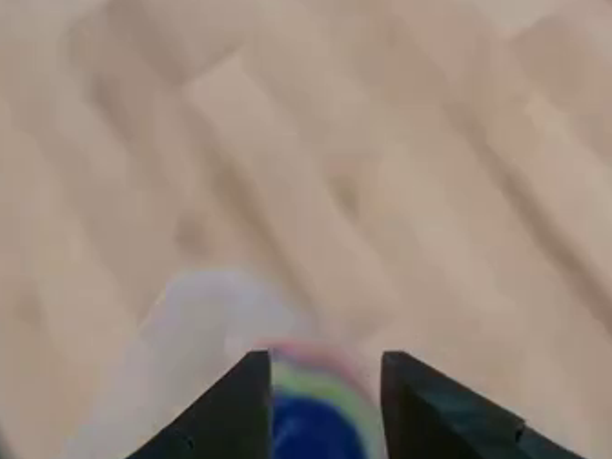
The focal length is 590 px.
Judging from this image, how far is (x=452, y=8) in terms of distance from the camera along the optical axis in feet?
1.24

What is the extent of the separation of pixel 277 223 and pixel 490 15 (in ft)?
0.60

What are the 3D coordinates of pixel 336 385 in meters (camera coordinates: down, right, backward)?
(0.086, 0.016, -0.323)

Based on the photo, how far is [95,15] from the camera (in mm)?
378

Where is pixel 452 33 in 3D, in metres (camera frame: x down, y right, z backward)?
(-0.118, 0.089, -0.373)

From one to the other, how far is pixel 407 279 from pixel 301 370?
3.10 inches

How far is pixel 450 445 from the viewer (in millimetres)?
73

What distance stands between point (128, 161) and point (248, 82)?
0.284 ft

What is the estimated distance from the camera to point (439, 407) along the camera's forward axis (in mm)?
81

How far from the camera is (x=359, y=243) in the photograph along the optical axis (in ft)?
1.12

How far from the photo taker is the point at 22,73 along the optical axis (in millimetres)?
368

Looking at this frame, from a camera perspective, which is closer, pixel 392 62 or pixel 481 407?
pixel 481 407

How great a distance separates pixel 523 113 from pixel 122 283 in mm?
255

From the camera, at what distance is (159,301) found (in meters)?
0.33

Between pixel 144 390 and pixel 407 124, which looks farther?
pixel 407 124

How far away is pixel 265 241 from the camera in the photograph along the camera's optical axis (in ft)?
1.12

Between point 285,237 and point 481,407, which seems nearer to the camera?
point 481,407
